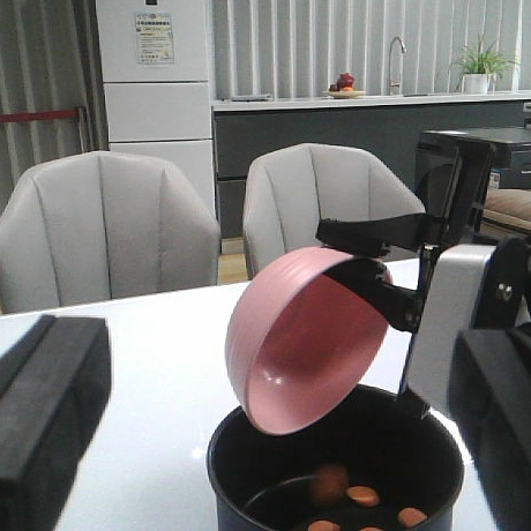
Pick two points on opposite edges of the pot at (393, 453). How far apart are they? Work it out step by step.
Physical size ≈ 16.3 cm
Edge pixels: (208, 458), (461, 458)
Size in the image = 461 - 208 = 253 px
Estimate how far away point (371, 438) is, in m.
0.447
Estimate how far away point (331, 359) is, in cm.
40.5
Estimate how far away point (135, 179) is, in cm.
133.1
